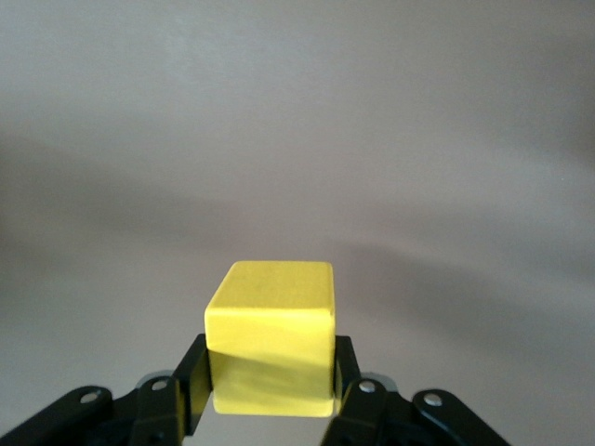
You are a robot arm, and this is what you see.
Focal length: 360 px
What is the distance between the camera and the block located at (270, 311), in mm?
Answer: 132
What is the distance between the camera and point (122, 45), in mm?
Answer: 352
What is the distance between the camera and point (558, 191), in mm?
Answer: 326
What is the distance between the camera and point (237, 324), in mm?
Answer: 133
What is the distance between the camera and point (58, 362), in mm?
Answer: 470
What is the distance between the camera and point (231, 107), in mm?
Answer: 351
